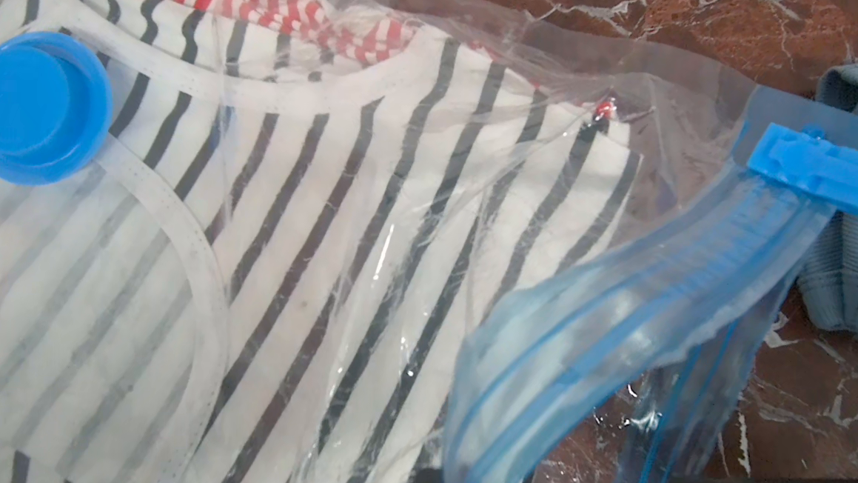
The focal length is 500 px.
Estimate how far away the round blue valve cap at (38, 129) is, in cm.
16.8
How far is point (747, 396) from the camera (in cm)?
20.2
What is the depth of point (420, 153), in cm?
19.4
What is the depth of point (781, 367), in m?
0.206
